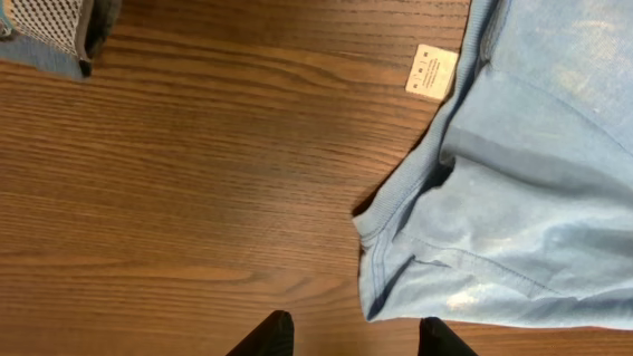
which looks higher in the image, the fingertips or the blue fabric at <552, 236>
The blue fabric at <552, 236>

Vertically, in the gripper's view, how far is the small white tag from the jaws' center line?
2.1 inches up

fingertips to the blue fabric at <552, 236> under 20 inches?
Yep

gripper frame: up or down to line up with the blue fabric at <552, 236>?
Down

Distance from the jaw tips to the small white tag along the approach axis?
5.6 inches

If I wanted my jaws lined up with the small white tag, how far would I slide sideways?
1.7 inches to the right

